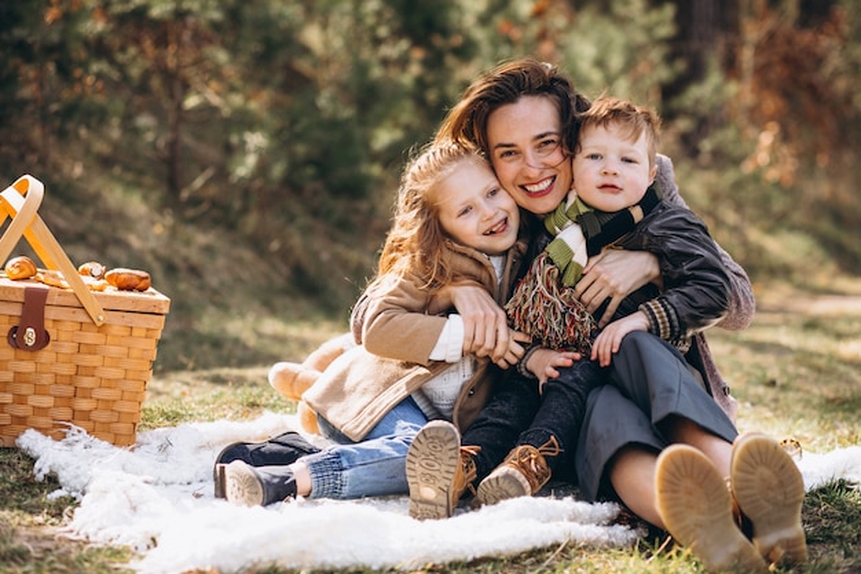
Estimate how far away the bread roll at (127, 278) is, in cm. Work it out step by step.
Edges: (103, 278), (151, 281)
Actual size: about 16.6 cm
Size in pixels = sqrt((151 - 103)^2 + (281 - 278)^2) = 48 px
Focal length: about 970 px
Distance = focal length * actual size / size in pixels = 970 * 16.6 / 48 = 335.5 cm
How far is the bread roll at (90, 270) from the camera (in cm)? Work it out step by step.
Edges: (78, 266), (106, 272)
Actual size: about 9.8 cm
Size in pixels = sqrt((106 - 78)^2 + (272 - 266)^2) = 29 px
Distance = focal length * actual size / size in pixels = 970 * 9.8 / 29 = 327.8 cm
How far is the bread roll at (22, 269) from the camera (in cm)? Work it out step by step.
Edges: (4, 269), (37, 269)
Actual size: about 11.2 cm
Size in pixels = 37 - 4 = 33 px
Distance = focal length * actual size / size in pixels = 970 * 11.2 / 33 = 329.2 cm
